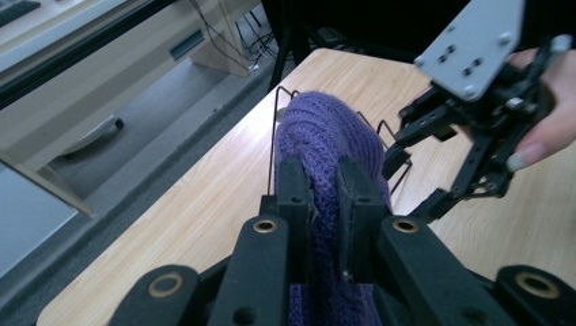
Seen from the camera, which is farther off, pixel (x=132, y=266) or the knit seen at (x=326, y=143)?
Farther: pixel (x=132, y=266)

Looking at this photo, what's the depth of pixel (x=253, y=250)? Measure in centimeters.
Depth: 6.3 cm.

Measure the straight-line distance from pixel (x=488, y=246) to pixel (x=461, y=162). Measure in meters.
roughly 0.138 m

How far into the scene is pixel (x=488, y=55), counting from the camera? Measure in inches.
7.0 in, roughly.

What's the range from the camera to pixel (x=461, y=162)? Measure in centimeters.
46.2 cm, roughly.

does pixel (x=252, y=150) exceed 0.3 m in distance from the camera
yes

